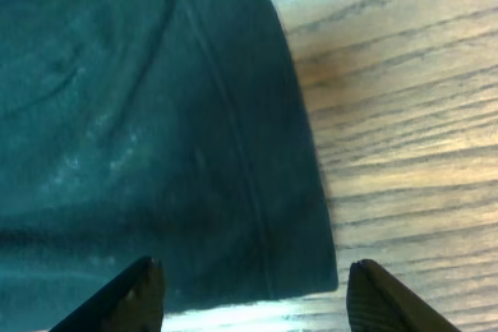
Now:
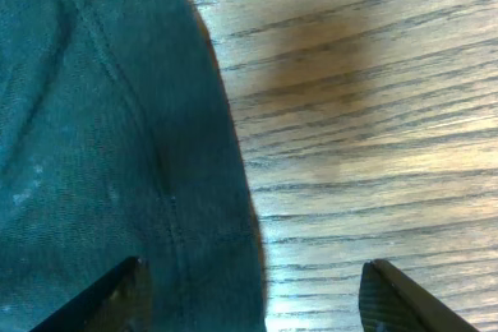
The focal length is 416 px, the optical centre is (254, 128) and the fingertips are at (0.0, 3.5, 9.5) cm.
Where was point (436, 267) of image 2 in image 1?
[424, 272]
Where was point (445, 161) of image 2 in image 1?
[426, 178]
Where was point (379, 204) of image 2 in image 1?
[372, 216]
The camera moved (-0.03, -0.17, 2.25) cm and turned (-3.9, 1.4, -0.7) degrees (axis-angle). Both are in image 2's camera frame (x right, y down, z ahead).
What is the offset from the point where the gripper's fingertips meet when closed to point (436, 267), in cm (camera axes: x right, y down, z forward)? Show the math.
Match in image 1: (424, 272)
Lens distortion: small
With the camera's turn undone = (424, 272) rotated by (3.9, -1.4, 0.7) degrees = (407, 242)
Shift in x = 407 - 436 = -29 px
Pixels from centre = 407 - 254 = 153 px
Depth = (focal length * move right - pixels from centre * move ahead) / shift = (416 * (-0.03) - 153 * 2.25) / (-29) = (-12.48 - 344.25) / (-29) = -356.73 / (-29) = 12.3 cm
Right of the camera = (x - centre x) * depth / focal length = (436 - 254) * 12.3 / 416 = 5.4 cm
Down from the camera = (y - centre y) * depth / focal length = (267 - 128) * 12.3 / 416 = 4.1 cm
Offset = (right, down, depth) - fingertips = (5.4, 4.1, 12.3) - (0.0, 3.5, 9.5) = (5.4, 0.6, 2.8) cm
Between the fingers? no
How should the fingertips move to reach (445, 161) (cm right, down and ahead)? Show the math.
Match in image 1: (426, 178)
Lens distortion: small
With the camera's turn undone = (426, 178) rotated by (3.9, -1.4, 0.7) degrees = (413, 151)
Shift in x = 413 - 445 = -32 px
Pixels from centre = 413 - 254 = 159 px
Depth = (focal length * move right - pixels from centre * move ahead) / shift = (416 * (-0.03) - 159 * 2.25) / (-32) = (-12.48 - 357.75) / (-32) = -370.23 / (-32) = 11.6 cm
Right of the camera = (x - centre x) * depth / focal length = (445 - 254) * 11.6 / 416 = 5.3 cm
Down from the camera = (y - centre y) * depth / focal length = (161 - 128) * 11.6 / 416 = 0.9 cm
Offset = (right, down, depth) - fingertips = (5.3, 0.9, 11.6) - (0.0, 3.5, 9.5) = (5.3, -2.6, 2.1) cm
Between the fingers? no
